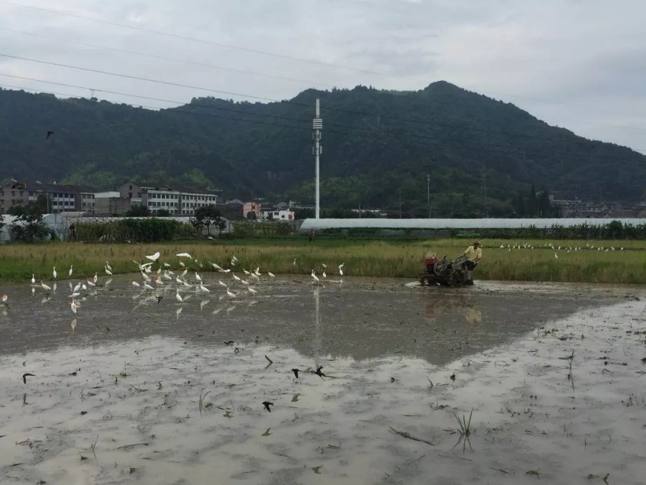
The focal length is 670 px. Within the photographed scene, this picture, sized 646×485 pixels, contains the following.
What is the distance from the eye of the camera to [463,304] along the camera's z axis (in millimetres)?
16141

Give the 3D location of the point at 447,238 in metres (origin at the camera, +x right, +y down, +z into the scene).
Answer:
(10.03, -0.31, 54.16)

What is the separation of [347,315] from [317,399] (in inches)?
262

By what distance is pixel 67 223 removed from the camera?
48.1m

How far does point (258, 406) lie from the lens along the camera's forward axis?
7.27 metres

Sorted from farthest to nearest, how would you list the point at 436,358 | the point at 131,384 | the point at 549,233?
the point at 549,233 > the point at 436,358 > the point at 131,384

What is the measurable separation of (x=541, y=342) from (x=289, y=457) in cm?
659

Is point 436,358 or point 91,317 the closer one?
point 436,358

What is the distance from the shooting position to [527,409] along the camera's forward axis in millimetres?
7266

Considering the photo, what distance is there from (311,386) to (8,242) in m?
37.7

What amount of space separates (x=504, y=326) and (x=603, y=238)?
46.8 metres

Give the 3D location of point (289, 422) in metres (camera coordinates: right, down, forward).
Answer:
(-0.34, 1.82, 6.77)

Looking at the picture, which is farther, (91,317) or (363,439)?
(91,317)

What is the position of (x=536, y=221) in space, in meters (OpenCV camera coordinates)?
(20.32, -2.02, 63.88)

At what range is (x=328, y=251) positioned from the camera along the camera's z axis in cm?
3262

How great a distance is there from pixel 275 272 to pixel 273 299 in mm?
8211

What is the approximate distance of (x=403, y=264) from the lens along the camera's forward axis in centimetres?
2450

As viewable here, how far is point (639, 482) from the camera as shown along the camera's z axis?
5410 millimetres

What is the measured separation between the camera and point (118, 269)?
2495cm

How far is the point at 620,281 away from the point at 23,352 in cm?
1886

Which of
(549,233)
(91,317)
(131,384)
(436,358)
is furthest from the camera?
(549,233)

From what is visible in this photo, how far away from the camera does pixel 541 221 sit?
208 ft

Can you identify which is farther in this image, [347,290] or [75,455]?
[347,290]
